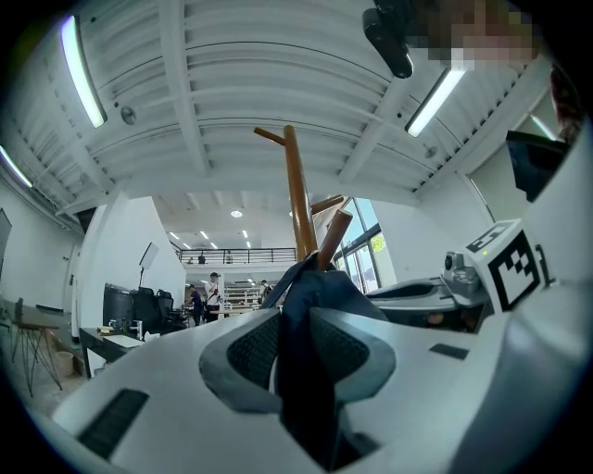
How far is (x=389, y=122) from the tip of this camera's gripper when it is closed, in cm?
184.6

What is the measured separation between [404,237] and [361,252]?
2.098 metres

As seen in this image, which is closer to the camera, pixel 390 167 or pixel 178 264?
pixel 390 167

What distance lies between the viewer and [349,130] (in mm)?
1356

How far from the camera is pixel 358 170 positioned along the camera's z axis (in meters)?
1.740

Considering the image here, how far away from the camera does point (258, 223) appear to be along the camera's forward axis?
671.1cm

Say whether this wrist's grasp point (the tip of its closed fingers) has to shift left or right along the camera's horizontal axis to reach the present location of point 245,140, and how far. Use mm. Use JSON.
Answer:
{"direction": "left", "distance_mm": 607}

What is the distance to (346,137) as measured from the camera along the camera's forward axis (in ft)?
4.759

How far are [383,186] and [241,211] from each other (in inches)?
238.00

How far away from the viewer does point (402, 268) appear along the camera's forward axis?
3017 mm

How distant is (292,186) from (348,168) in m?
1.926

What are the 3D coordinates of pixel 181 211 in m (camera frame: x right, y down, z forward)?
(-5.690, -1.291, 5.691)

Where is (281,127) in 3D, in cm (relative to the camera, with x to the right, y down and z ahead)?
(-17.0, -122.0, 130.2)

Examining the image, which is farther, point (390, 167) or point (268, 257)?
point (268, 257)

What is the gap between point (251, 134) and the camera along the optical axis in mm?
1335

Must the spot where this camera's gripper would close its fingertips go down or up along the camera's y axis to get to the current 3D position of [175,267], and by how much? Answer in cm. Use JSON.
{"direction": "down", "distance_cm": 93.3}

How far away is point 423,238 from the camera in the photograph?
8.071 feet

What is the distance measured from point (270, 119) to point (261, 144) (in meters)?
0.324

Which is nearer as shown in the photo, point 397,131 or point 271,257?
point 397,131

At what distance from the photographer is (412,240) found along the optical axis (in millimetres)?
2733

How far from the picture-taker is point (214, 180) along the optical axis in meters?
1.599

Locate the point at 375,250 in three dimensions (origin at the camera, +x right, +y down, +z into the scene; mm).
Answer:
(2635, 428, 4296)

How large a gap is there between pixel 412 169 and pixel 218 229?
729.1cm

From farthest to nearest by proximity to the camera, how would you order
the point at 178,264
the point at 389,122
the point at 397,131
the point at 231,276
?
the point at 231,276 > the point at 178,264 > the point at 397,131 > the point at 389,122

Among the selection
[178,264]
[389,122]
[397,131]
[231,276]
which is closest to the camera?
[389,122]

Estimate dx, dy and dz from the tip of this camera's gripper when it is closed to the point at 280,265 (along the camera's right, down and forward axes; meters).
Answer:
(-0.822, 1.322, 6.722)

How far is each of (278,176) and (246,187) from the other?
1.476ft
